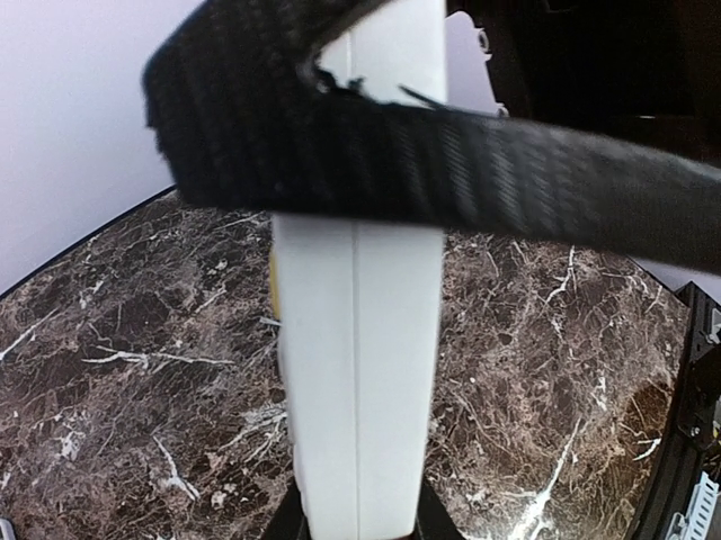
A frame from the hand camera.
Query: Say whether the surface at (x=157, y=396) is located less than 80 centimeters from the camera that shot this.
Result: yep
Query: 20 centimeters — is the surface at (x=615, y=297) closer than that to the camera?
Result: nope
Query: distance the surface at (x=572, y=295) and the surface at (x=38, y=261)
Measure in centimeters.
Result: 72.0
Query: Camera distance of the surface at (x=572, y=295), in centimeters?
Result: 44.8
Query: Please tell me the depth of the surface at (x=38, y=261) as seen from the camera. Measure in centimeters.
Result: 41.1
